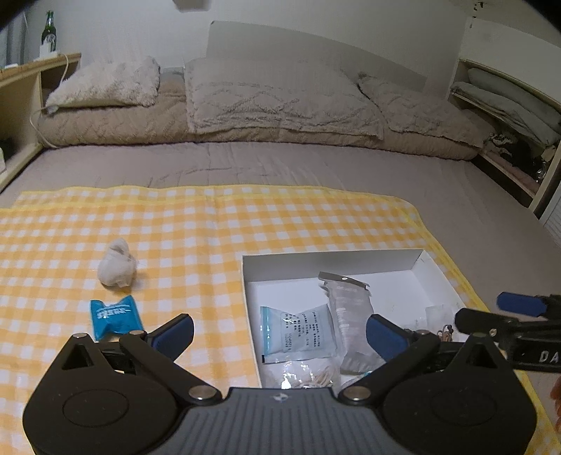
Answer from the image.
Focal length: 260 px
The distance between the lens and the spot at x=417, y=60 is 38.5 in.
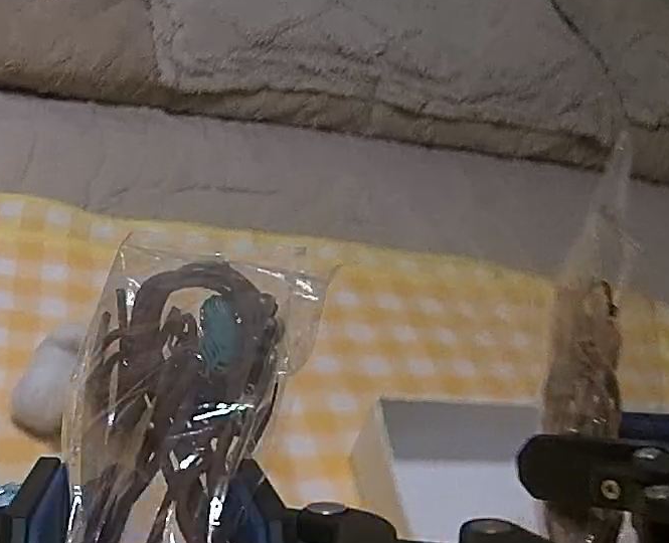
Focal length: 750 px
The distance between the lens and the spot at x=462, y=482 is 18.5 in.
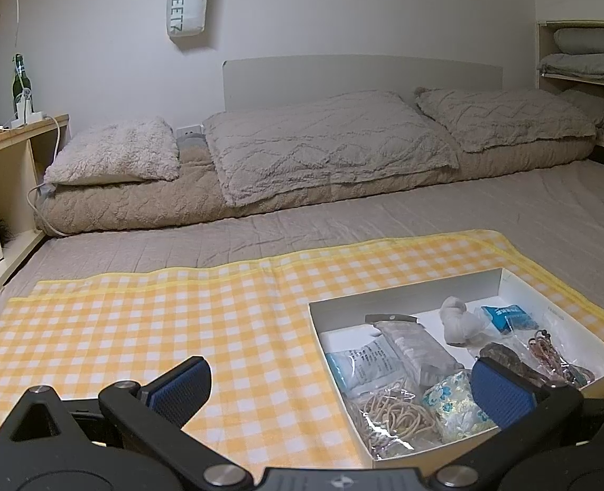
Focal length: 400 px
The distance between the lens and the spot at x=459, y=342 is 18.4 in.
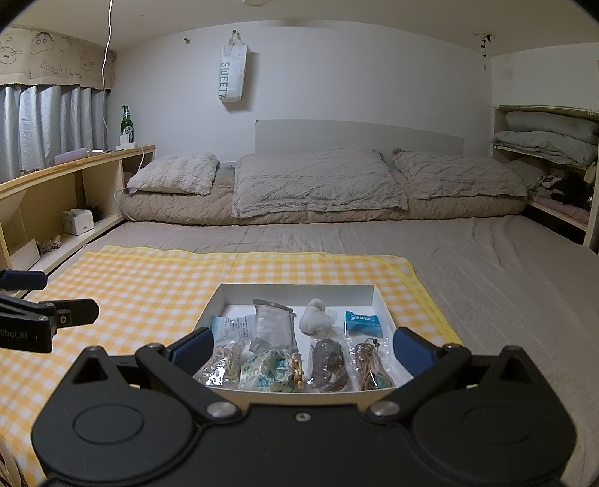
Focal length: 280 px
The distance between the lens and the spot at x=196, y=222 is 40.2 in.
